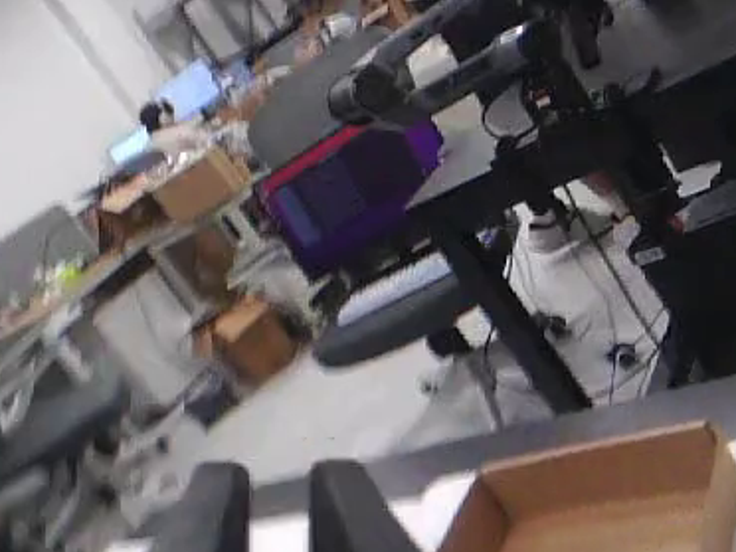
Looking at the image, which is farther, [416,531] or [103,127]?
[103,127]

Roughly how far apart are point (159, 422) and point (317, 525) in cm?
398.9

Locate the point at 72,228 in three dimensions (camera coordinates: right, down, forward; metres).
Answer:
(-1.273, -0.205, 4.062)

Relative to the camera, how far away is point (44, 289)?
381.9 cm

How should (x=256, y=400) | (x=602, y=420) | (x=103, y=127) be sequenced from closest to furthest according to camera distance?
(x=602, y=420)
(x=256, y=400)
(x=103, y=127)

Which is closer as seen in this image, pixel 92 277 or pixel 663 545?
pixel 663 545

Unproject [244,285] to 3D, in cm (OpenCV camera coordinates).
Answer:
(-51.0, 4.1, 395.7)

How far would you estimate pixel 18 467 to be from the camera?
264.2cm

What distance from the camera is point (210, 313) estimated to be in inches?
157.12

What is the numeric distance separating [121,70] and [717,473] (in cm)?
538.5

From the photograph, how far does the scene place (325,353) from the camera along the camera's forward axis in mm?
2250

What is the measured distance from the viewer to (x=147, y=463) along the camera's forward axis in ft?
11.809

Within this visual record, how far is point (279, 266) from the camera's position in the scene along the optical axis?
394.7 cm

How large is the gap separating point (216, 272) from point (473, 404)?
192.2cm

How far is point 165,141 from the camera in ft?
14.280

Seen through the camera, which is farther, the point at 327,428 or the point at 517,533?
the point at 327,428

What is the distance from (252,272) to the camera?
12.908 ft

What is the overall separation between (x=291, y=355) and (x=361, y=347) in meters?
1.632

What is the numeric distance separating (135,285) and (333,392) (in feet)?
4.310

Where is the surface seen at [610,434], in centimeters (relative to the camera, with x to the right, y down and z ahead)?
(15.4, 10.1, 64.1)

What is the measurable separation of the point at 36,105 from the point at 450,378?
3.454 m

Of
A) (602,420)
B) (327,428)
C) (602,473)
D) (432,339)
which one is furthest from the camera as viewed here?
(327,428)

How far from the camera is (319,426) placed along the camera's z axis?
2.948m
